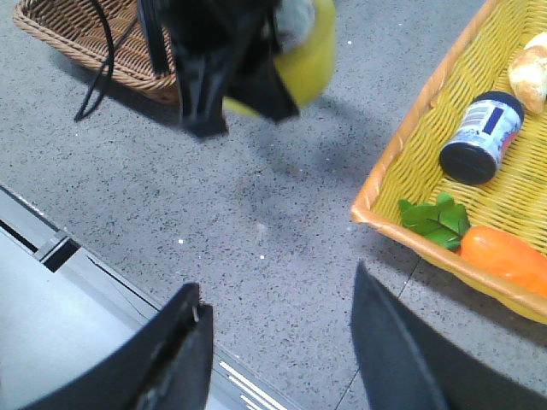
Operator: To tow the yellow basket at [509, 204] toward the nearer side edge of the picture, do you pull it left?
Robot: No
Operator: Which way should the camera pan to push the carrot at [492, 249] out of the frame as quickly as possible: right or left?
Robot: Left
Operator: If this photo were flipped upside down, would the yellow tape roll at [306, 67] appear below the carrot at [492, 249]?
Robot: Yes
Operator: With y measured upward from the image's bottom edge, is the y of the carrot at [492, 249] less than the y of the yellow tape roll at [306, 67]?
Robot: Yes
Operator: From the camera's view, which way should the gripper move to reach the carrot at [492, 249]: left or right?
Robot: Right
